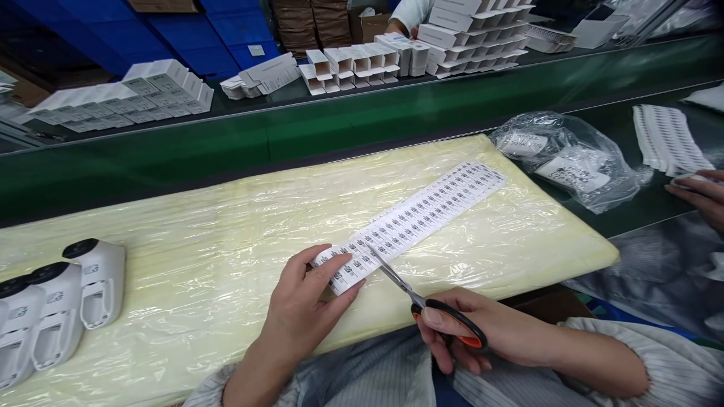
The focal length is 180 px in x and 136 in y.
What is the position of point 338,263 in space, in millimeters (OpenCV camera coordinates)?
(-32, 93, 196)

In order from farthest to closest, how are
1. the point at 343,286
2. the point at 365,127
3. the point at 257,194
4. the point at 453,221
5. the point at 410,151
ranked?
the point at 365,127 → the point at 410,151 → the point at 257,194 → the point at 453,221 → the point at 343,286

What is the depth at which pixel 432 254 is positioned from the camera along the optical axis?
9.87 inches

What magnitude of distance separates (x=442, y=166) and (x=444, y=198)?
0.093 metres

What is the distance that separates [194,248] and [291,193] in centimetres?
17.9

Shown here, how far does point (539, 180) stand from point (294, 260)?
1.541 feet

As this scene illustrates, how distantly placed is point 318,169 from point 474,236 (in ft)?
1.021

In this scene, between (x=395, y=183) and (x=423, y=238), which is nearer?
(x=423, y=238)

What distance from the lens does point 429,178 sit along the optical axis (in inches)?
12.79

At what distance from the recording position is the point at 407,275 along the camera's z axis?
241 millimetres

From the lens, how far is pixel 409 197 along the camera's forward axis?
11.96 inches

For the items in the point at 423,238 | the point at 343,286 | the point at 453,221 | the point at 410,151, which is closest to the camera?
the point at 343,286

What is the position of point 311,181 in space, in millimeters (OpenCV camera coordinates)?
(-104, -47, 330)

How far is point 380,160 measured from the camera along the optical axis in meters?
0.356

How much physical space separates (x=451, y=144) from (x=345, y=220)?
303 mm

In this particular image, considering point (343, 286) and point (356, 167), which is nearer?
point (343, 286)

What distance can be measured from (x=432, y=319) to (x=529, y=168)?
1.326ft

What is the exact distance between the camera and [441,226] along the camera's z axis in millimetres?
270

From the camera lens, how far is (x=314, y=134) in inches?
17.63

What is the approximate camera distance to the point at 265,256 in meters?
0.260

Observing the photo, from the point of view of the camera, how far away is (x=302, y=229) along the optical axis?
0.925 ft

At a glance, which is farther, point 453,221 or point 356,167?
point 356,167

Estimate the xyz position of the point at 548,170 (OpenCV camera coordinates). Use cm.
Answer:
(33.5, -7.3, 32.5)
